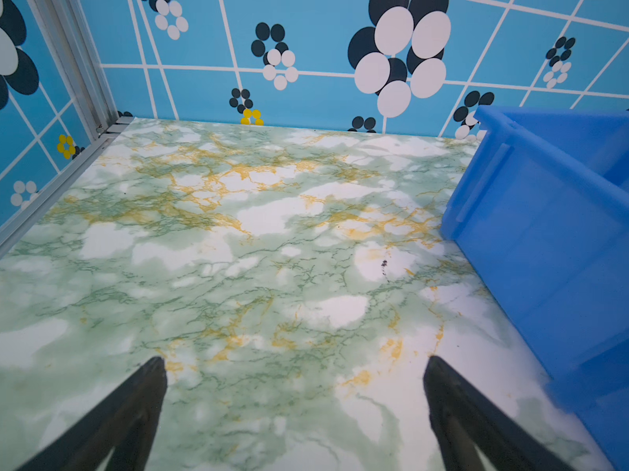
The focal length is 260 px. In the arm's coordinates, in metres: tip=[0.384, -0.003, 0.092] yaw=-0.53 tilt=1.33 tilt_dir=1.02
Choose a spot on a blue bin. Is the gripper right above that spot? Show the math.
Blue bin: at (548, 219)
Going straight down, the gripper lands at: (277, 437)
Gap right in the picture ≈ 0.166 m
Gap up in the picture ≈ 0.086 m
Picture right, in the arm's axes = (cos(yaw), sin(yaw)) = (cos(-0.53), sin(-0.53)) = (0.863, -0.506)
Picture up, in the arm's axes = (-sin(yaw), cos(yaw)) = (0.506, 0.863)
Move = gap right × picture right + gap up × picture up = 0.166 × (0.863, -0.506) + 0.086 × (0.506, 0.863) = (0.187, -0.010) m
Target = tip + move = (0.384, -0.003) + (0.187, -0.010) = (0.571, -0.013) m
Length of the move = √(0.187² + (-0.010)²) = 0.187 m
Lined up (within 0.02 m)? 0.187 ≥ 0.02, so no
